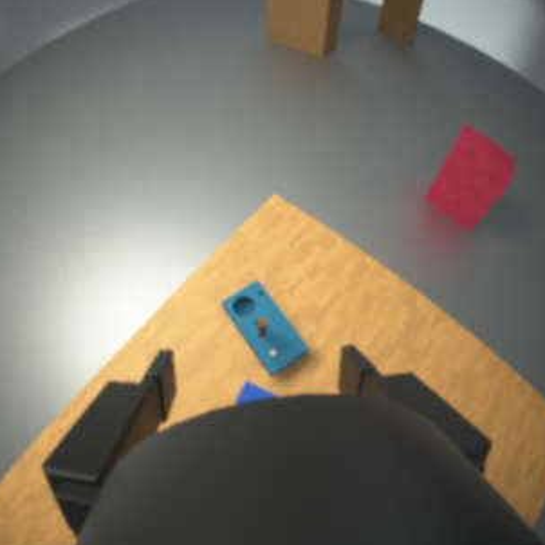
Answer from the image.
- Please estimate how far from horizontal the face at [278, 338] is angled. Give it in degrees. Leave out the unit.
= 0
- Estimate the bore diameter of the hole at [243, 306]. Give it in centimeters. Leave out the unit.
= 3.4
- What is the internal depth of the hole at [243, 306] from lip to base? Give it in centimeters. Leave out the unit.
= 2.1
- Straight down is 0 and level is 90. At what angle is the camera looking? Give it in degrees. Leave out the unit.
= 27
